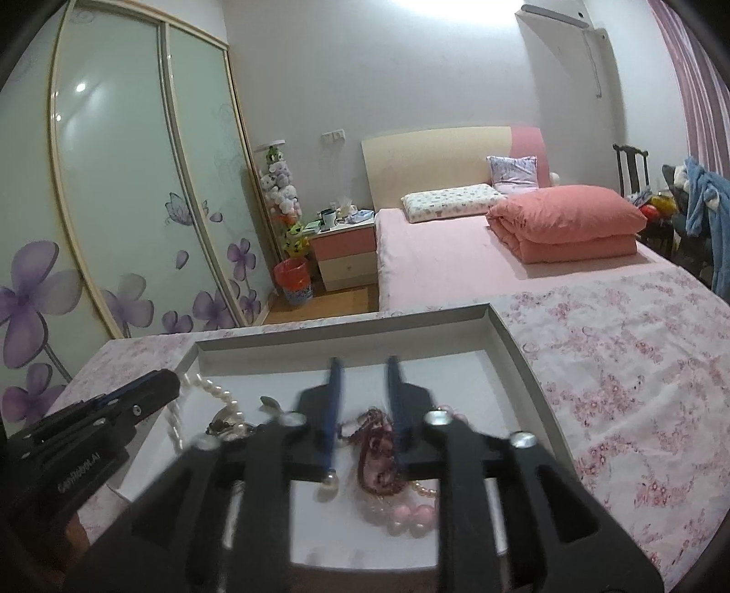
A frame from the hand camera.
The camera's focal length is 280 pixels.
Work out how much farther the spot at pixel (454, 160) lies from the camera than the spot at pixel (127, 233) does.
About 99.3 cm.

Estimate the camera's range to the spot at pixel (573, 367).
About 19.0 cm.

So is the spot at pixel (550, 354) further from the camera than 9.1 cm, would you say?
Yes.

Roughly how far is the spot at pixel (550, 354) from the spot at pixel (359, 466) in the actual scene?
About 19.1 cm.

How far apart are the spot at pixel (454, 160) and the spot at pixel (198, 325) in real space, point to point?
About 200.2 cm.

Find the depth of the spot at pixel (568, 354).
About 20.5 cm.

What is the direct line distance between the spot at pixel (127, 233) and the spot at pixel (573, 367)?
About 137.9 cm.

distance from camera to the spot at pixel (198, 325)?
About 127.1 cm.

